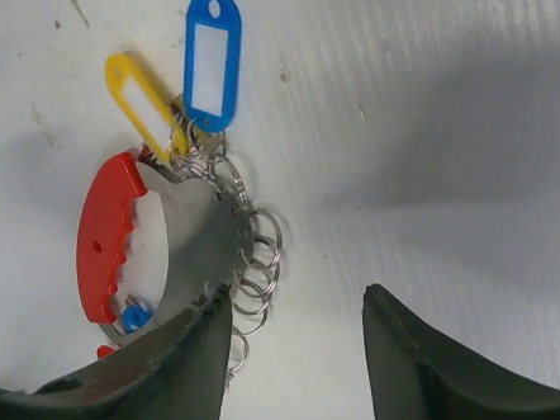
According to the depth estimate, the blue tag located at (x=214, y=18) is 17cm from the camera.
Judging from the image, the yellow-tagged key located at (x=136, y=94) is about 5cm long.
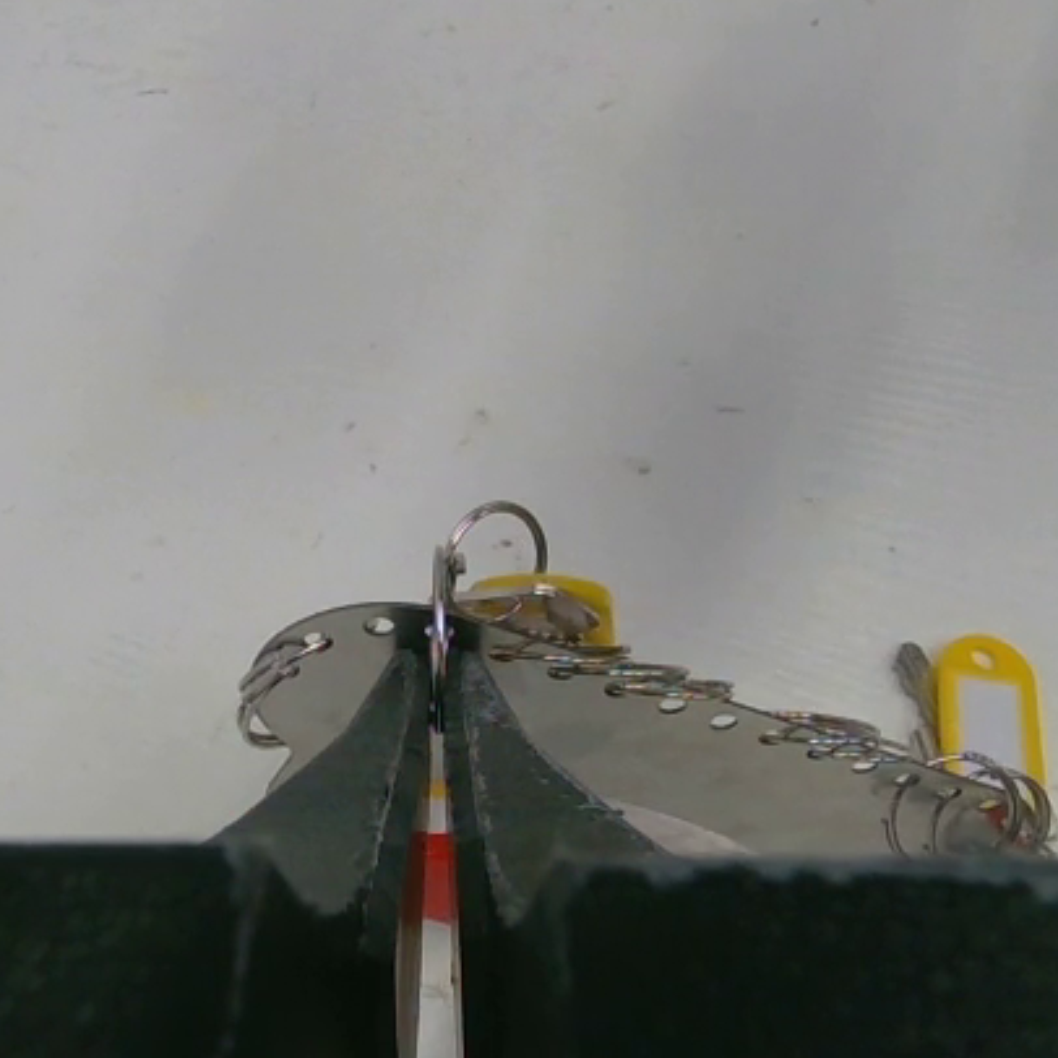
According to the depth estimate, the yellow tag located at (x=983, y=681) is 24cm from the camera.
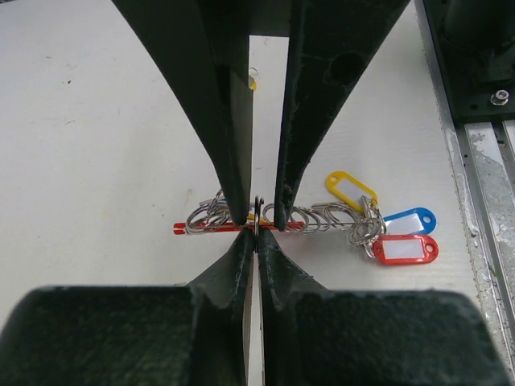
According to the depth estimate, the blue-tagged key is 25cm from the camera.
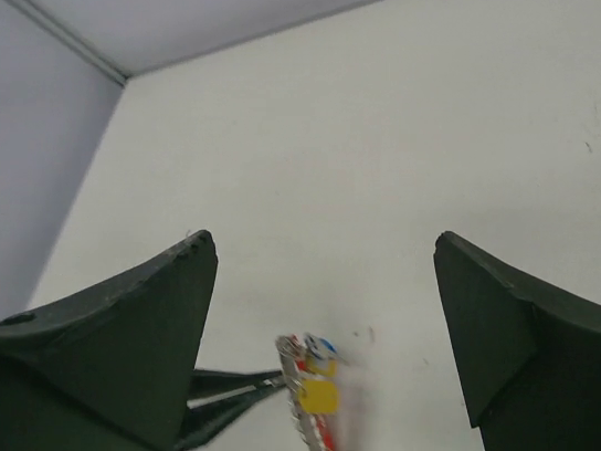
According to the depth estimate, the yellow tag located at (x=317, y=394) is 30cm from the camera.
